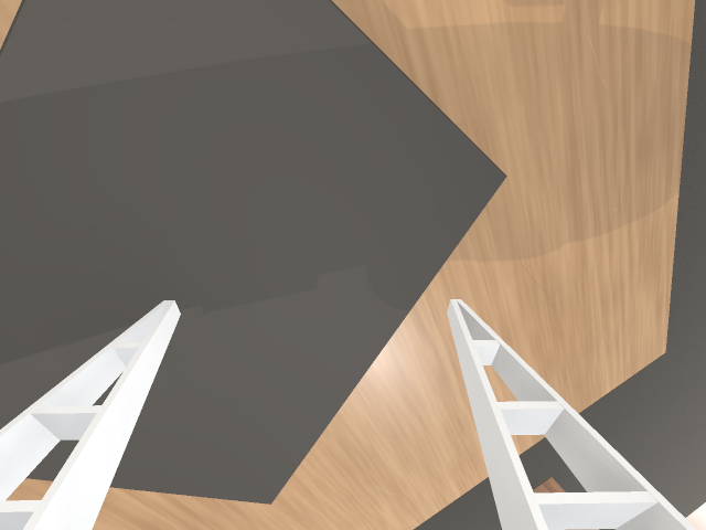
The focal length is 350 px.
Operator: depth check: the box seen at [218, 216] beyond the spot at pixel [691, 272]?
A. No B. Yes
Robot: A. No
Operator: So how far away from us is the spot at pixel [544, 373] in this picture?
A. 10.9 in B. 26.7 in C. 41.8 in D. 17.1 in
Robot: A. 10.9 in
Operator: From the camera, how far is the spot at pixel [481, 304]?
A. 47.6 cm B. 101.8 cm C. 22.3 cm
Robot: C. 22.3 cm
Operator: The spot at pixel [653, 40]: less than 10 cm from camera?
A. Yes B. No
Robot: B. No
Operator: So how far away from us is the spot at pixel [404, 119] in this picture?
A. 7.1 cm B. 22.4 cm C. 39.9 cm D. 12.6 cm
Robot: D. 12.6 cm
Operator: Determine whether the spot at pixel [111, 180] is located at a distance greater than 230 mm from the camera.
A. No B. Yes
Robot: A. No
